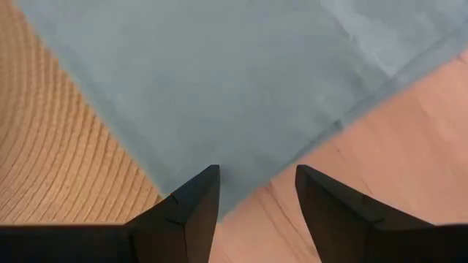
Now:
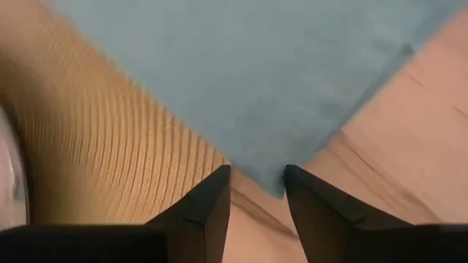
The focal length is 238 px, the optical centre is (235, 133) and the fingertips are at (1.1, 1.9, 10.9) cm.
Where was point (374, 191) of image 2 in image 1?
[289, 246]
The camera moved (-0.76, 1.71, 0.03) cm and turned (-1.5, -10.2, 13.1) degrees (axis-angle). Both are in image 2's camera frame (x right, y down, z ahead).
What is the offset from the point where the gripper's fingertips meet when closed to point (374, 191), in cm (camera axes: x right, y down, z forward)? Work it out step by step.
Match in image 1: (289, 246)
Lens distortion: small
With the camera's turn undone = (289, 246) rotated by (1.5, 10.2, -13.1) degrees = (360, 225)
Parallax in y = 225 - 191 = 34 px
Pixels from centre = 225 - 133 = 92 px
Depth = (focal length * move down - pixels from centre * move ahead) / parallax = (238 * 1.71 - 92 * 0.03) / 34 = (406.98 - 2.76) / 34 = 404.22 / 34 = 11.9 cm
Right of the camera = (x - centre x) * depth / focal length = (374 - 235) * 11.9 / 238 = 7.0 cm
Down from the camera = (y - centre y) * depth / focal length = (191 - 133) * 11.9 / 238 = 2.9 cm
Offset = (right, down, depth) - fingertips = (7.0, 2.9, 11.9) - (1.1, 1.9, 10.9) = (5.9, 1.0, 1.0) cm
Between the fingers? no
